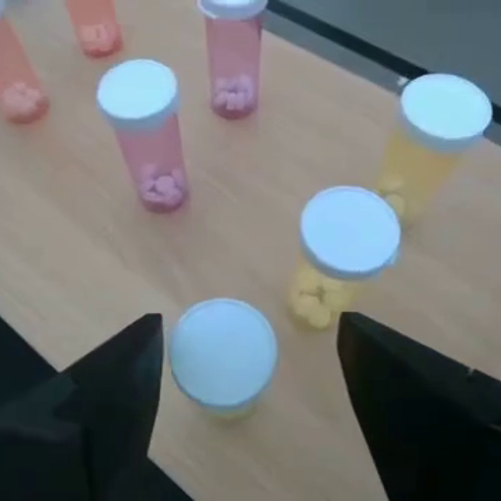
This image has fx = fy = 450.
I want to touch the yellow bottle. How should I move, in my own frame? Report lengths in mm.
left by 7 mm, down by 3 mm, back by 6 mm
